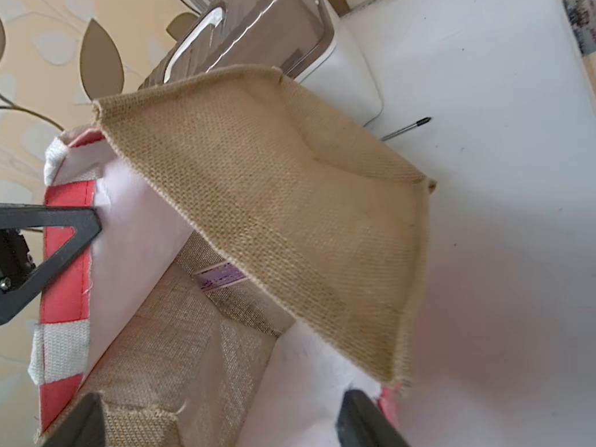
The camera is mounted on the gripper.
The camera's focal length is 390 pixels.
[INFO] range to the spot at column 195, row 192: 17.2 centimetres.
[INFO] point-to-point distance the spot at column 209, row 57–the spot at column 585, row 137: 35.4 centimetres.
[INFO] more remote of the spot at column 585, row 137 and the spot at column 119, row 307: The spot at column 585, row 137.
